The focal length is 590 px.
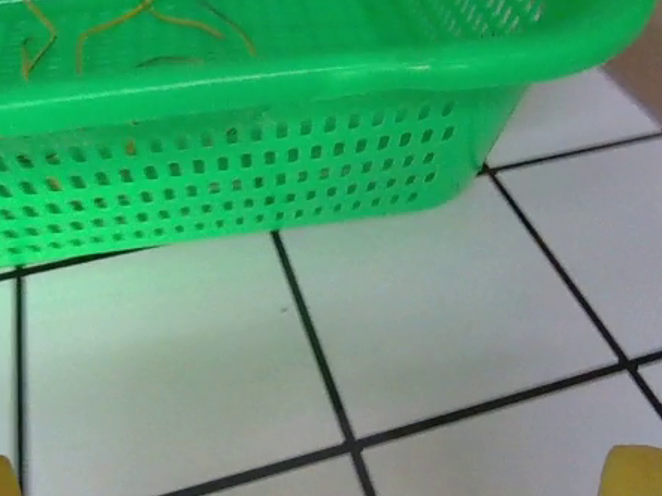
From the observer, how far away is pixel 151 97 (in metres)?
0.134

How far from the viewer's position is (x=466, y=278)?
0.226 metres

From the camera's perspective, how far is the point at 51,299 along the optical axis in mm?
210

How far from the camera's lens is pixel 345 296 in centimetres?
21.8

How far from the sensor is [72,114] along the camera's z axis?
13.2cm

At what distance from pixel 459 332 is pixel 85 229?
13.5 cm

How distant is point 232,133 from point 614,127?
205 mm

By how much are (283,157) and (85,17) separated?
0.210 meters

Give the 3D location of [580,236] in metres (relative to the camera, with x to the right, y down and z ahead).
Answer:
(0.100, -0.004, 0.243)

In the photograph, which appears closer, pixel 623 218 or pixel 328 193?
pixel 328 193

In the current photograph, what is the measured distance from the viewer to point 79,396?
187 mm

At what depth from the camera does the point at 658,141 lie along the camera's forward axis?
0.935 ft

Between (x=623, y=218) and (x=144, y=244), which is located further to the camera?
(x=623, y=218)

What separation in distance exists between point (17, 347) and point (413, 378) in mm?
137

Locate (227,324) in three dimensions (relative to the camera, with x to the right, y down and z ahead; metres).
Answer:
(-0.037, 0.027, 0.208)

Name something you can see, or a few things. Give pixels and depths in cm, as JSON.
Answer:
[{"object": "green perforated plastic basket", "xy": [186, 171], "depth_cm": 17.7}]

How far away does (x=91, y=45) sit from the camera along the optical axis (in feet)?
1.004
